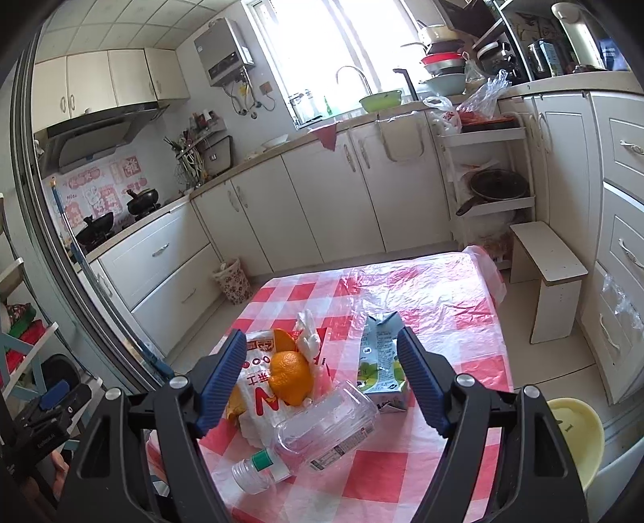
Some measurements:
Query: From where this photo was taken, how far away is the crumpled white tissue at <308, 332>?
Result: 30.6 centimetres
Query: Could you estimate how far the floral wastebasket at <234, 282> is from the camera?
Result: 150.6 centimetres
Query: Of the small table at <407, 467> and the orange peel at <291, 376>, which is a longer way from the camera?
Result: The orange peel
